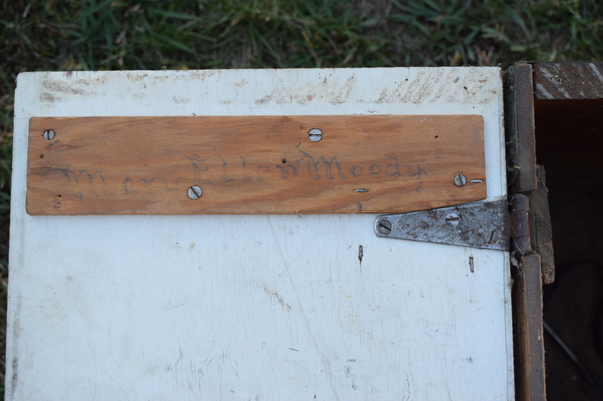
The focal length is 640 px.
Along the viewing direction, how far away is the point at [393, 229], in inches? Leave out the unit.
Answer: 14.6
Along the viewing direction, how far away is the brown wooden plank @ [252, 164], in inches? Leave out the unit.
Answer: 14.6
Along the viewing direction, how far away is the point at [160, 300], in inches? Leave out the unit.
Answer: 14.8
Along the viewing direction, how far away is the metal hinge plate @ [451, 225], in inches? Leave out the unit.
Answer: 14.6
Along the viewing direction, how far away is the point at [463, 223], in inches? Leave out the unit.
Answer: 14.6
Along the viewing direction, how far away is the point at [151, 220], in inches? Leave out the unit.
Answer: 14.8
